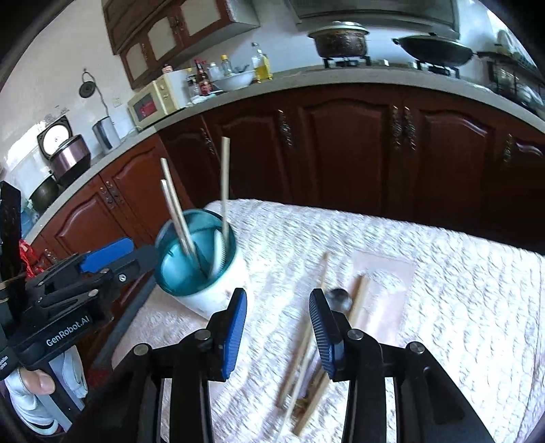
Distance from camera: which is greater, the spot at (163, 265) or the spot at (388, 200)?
spot at (388, 200)

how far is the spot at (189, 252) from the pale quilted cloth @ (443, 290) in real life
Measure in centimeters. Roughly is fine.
38

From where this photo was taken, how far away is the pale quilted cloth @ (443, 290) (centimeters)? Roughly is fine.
23

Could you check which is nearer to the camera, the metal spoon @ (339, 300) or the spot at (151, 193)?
metal spoon @ (339, 300)

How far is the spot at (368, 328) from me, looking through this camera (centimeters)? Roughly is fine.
24

